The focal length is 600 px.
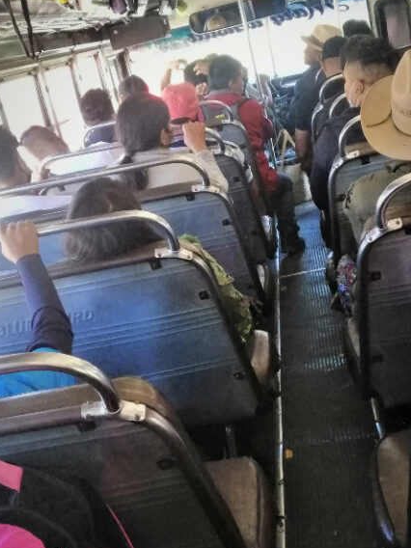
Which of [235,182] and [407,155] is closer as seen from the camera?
[407,155]

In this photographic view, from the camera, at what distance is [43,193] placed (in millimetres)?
4165

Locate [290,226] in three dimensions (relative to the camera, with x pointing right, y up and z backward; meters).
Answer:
(0.82, 0.46, -5.67)

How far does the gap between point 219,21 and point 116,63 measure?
7.44 ft

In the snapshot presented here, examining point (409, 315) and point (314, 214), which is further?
point (314, 214)

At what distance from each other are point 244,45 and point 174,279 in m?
11.2

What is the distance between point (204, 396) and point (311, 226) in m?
4.12

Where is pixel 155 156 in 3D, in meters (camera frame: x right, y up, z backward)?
(-0.30, 0.72, -3.68)

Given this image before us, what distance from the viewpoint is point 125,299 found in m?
2.33

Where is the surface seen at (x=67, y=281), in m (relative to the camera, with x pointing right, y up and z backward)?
(-0.53, -0.03, -2.31)

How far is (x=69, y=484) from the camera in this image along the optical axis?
53.1 inches

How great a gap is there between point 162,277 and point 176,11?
34.0 ft

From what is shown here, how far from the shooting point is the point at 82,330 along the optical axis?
2.43 meters

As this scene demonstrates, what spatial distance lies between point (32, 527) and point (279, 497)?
186cm

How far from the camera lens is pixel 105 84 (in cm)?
960

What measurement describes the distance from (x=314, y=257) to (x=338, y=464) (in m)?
2.84

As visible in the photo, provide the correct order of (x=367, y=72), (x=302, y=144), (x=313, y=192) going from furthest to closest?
(x=302, y=144) → (x=313, y=192) → (x=367, y=72)

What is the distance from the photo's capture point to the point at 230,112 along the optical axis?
17.9 ft

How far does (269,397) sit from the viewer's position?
2.96m

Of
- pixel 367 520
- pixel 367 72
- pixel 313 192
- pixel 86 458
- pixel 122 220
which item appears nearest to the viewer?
pixel 86 458

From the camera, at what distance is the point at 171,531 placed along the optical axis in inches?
61.8

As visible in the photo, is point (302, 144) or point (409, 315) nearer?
point (409, 315)

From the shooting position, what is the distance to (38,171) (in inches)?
177
